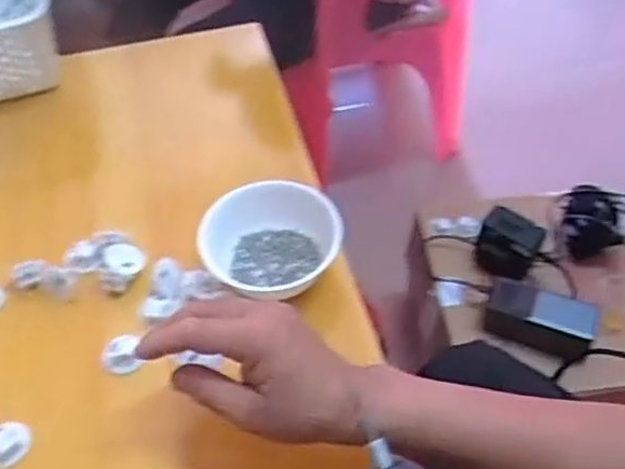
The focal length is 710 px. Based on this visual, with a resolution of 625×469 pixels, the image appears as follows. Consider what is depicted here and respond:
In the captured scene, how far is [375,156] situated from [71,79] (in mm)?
865

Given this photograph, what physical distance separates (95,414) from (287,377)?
0.20m

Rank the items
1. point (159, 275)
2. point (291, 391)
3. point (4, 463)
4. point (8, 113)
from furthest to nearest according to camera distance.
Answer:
point (8, 113)
point (159, 275)
point (4, 463)
point (291, 391)

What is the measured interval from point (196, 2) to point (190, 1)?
1.8cm

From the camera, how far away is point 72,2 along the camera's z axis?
1.37 metres

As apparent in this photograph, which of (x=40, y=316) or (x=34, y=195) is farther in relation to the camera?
(x=34, y=195)

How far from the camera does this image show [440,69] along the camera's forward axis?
4.406 feet

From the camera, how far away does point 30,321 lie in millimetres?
592

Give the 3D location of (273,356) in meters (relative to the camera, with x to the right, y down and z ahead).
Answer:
(-0.024, 0.074, 0.438)

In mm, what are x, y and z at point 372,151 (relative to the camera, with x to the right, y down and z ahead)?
(134, -184, 1549)

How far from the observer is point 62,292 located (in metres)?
0.60

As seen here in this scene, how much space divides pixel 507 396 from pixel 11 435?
0.35 metres

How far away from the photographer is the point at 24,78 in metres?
0.76

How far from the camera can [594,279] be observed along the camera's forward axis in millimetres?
894

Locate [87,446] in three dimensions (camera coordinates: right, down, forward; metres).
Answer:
(-0.167, 0.158, 0.539)

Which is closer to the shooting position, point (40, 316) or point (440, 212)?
point (40, 316)

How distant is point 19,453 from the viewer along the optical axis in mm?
524

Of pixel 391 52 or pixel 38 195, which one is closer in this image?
pixel 38 195

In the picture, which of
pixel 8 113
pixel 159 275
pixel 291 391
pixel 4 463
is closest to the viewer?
pixel 291 391

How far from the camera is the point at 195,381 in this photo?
1.516 ft

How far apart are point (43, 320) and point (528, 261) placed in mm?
584

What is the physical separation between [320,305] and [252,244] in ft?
0.27

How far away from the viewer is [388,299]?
1.19 meters
